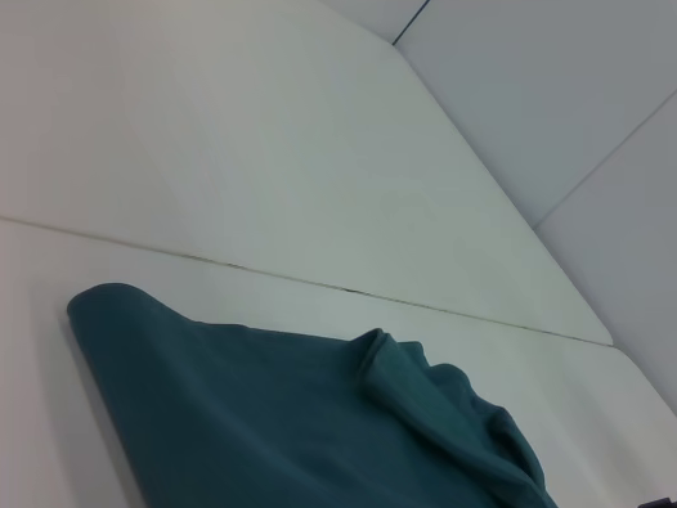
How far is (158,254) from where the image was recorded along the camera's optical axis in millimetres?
431

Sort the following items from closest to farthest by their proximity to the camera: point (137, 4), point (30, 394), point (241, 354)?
point (30, 394)
point (241, 354)
point (137, 4)

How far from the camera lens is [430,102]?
1.09 m

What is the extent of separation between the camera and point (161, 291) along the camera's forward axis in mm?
409

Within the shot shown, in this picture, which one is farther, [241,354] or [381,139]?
[381,139]

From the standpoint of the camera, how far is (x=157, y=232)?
44.6cm

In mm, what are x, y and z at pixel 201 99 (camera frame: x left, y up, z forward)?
(105, 118, 607)

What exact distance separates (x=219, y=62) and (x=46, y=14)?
0.558 feet

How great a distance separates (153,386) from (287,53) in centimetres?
55.2

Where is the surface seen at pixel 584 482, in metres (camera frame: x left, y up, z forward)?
(-0.182, -0.170, 0.578)

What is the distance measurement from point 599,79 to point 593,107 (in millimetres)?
34

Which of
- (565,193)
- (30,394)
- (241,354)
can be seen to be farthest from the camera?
(565,193)

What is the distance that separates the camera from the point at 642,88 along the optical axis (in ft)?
3.01

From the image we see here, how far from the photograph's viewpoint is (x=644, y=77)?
3.009 ft

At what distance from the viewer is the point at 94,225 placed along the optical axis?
0.41m

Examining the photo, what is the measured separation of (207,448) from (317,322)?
172 millimetres

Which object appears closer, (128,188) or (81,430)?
(81,430)

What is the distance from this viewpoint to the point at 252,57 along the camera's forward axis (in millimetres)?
749

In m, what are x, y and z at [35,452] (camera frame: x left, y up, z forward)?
(0.113, -0.074, 0.294)

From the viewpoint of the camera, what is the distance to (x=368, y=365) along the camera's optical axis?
45.6cm

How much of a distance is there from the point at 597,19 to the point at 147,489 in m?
0.85

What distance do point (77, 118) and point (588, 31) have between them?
2.307ft

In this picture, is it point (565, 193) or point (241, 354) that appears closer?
point (241, 354)
